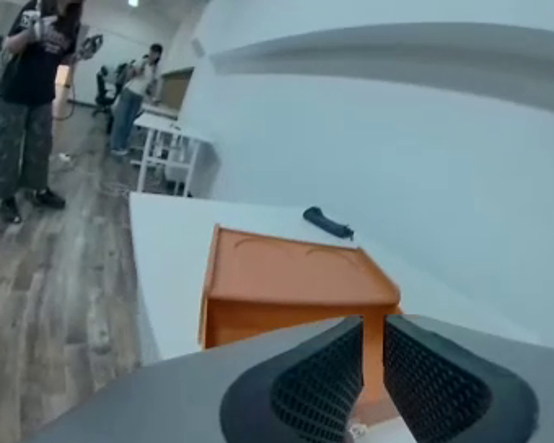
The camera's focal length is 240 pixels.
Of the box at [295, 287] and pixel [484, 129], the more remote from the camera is pixel [484, 129].
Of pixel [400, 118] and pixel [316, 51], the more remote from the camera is pixel [316, 51].
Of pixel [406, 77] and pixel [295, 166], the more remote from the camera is pixel [295, 166].
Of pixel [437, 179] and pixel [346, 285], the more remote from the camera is pixel [437, 179].
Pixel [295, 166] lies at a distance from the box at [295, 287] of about 103.5 cm.
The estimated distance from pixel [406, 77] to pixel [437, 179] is 43.4 cm.
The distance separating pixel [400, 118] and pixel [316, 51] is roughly 73.1 cm.
